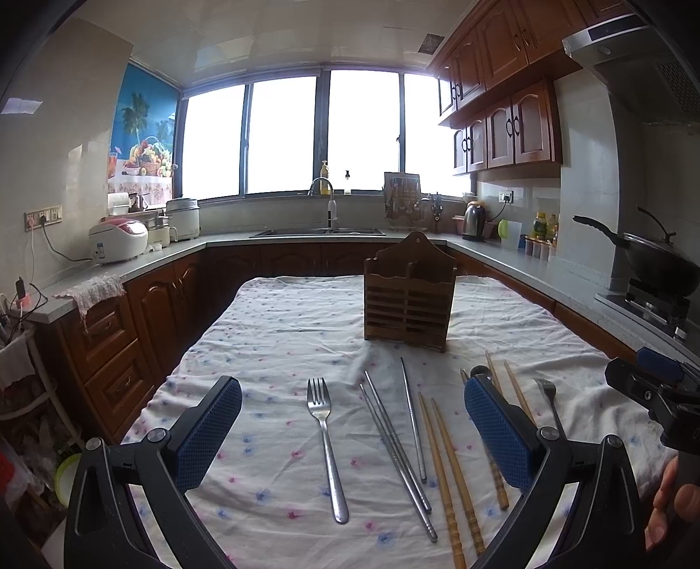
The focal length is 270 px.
Prompt: Of the large fork near (317, 392) and the kettle near (475, 216), is the kettle near (475, 216) the one that isn't nearer the camera?
Response: Yes

Prompt: With only the camera's flash as light, would the rice cooker near (180, 210) receive more flash light than the large fork near (317, 392)?
Response: No

Prompt: With x set to the large fork near (317, 392)'s center column, would img[:, :x] contain the rice cooker near (180, 210)'s center?
Response: Yes

Prompt: Rejecting the object shown lower in the frame, which of the large fork near (317, 392) or the rice cooker near (180, 210) would be chosen?
Response: The rice cooker

Prompt: If you're looking at the kettle near (475, 216) in the image and want to look at the rice cooker near (180, 210) next, which way do you shift your gaze, left or right?
Response: Left

Prompt: Which way, left or right, would the large fork near (317, 392) travel in the picture if someone kicked it straight away from the kettle near (475, 216)?
Response: Left

